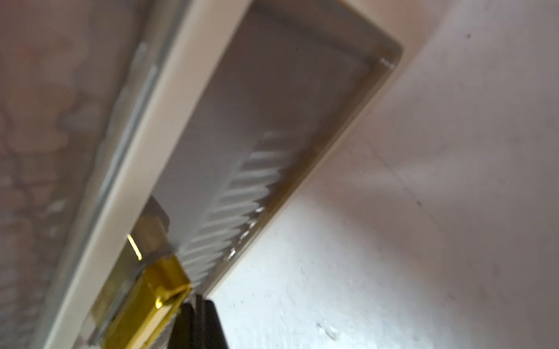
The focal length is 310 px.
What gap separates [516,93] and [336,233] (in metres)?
0.065

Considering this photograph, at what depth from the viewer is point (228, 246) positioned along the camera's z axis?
0.123m

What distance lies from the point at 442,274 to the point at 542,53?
0.062m

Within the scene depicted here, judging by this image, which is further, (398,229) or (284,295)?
(284,295)

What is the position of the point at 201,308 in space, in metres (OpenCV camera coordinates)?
(-0.023, 0.035, 0.088)

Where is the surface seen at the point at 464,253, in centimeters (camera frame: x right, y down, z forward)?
(5.1, 2.0, 11.0)

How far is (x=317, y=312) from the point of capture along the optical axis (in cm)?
13.6

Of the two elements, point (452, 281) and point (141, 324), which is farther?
point (452, 281)

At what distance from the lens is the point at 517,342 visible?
10.8cm

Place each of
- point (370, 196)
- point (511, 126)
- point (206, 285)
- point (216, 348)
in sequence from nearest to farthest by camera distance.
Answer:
point (216, 348) → point (511, 126) → point (370, 196) → point (206, 285)

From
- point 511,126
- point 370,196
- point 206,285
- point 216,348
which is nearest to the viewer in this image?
point 216,348

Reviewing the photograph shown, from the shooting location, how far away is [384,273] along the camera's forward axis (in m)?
0.122

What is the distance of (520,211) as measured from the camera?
0.103m

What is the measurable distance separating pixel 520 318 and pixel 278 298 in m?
0.076

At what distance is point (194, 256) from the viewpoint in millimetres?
106

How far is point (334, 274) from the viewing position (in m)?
0.131

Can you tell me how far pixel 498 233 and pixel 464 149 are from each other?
2.2 cm

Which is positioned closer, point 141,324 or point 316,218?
point 141,324

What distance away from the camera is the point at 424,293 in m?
0.117

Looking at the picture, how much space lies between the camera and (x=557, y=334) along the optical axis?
0.340ft

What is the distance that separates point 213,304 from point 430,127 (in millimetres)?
82

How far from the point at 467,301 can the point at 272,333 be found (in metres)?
0.075

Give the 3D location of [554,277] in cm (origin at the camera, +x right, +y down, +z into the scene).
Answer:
(6.6, 2.3, 10.2)
